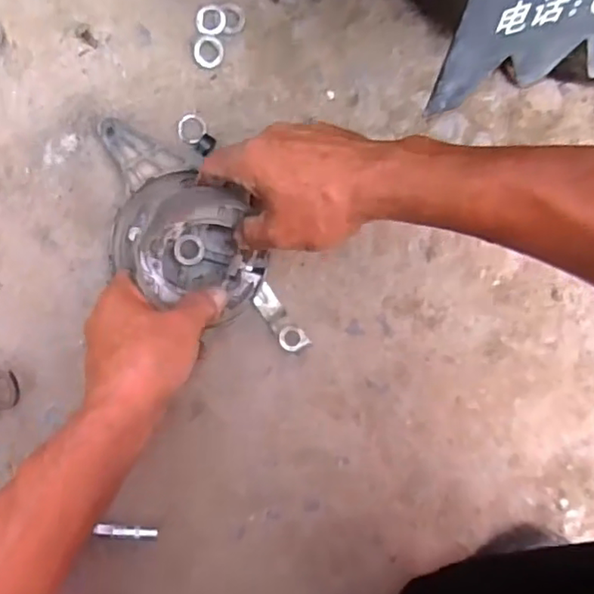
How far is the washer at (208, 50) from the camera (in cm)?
49.7
